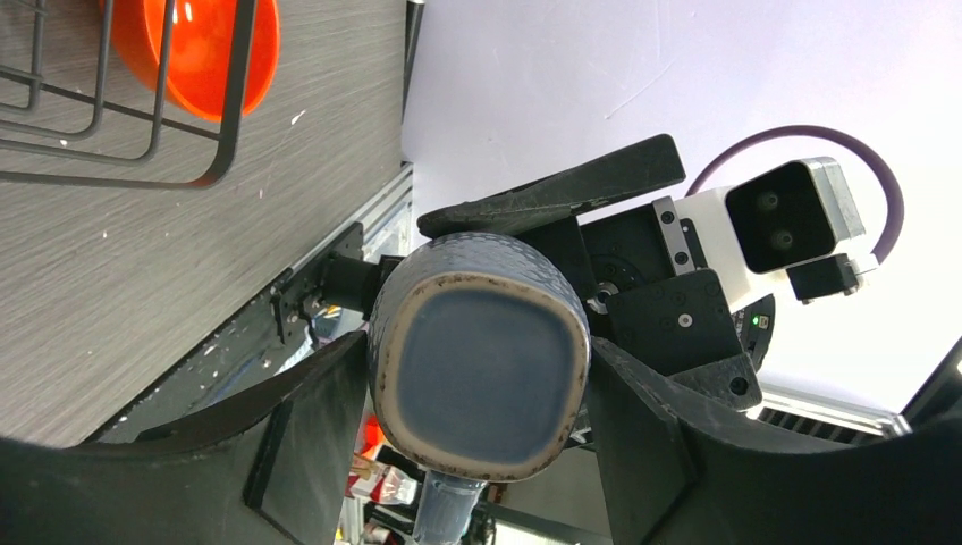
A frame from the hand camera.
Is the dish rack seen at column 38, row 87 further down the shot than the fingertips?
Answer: Nope.
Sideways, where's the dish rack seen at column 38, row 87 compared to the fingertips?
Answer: Left by 20.7 centimeters.
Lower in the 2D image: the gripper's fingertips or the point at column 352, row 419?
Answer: The point at column 352, row 419.
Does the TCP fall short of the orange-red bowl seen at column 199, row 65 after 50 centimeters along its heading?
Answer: Nope.
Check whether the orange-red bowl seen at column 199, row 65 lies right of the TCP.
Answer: Nope.
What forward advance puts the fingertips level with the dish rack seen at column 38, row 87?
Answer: 13.5 centimeters.
